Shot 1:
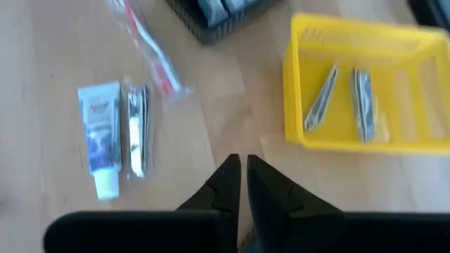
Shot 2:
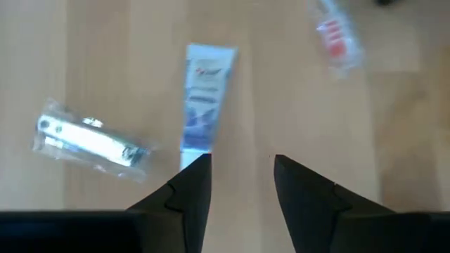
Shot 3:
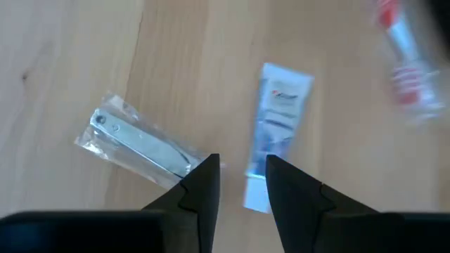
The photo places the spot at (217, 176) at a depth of 8.8 cm.
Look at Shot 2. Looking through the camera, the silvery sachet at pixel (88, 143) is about 16.0 cm away.
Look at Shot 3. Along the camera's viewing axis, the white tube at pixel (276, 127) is 14.5 cm out.
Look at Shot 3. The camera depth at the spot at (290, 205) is 7.7 cm.
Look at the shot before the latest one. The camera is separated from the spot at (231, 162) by 17.0 cm.
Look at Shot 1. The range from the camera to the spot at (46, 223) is 17.8 cm.
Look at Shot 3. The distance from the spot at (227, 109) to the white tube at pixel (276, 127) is 3.6 cm.
